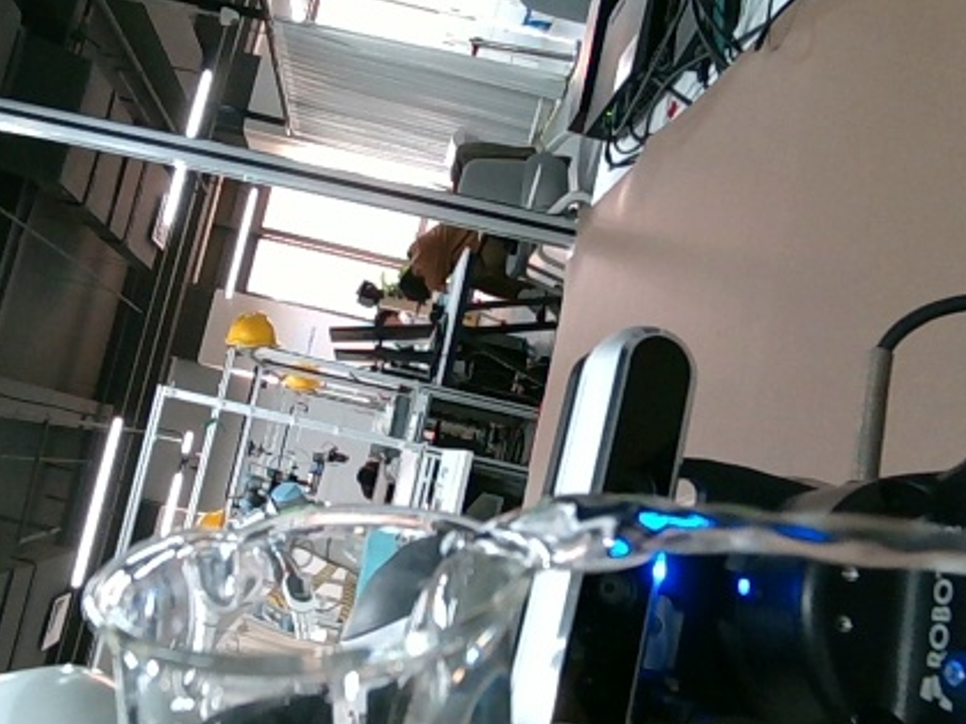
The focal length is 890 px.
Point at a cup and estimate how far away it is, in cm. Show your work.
Pixel: (313, 704)
Opposite edges: (120, 703), (509, 703)
Size in pixels = 509 - 120 = 389 px
Real size ~ 4.9 cm
Distance = focal length * real size / size in pixels = 890 * 4.9 / 389 = 11.2 cm
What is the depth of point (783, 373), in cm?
58.6
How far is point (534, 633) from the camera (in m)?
0.196
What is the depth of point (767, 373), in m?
0.610
